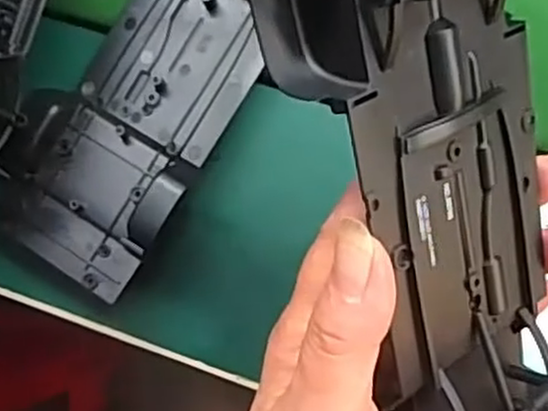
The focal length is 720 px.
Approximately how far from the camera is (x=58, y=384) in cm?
89.3

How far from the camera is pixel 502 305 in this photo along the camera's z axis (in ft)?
0.73

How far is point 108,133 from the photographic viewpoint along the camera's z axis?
1.006 feet

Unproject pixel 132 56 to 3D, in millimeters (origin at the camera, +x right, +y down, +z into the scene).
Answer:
(-62, -62, 315)

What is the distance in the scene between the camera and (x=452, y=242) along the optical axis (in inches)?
8.12

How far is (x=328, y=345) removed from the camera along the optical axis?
7.21 inches

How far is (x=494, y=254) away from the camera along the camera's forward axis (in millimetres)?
217

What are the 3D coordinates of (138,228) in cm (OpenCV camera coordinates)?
(-5.5, 1.0, 28.6)

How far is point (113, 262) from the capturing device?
293 millimetres

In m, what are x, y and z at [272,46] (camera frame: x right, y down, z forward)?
(-0.001, -0.038, 0.183)

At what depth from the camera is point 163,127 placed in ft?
1.01

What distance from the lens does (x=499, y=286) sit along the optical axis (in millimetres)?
220
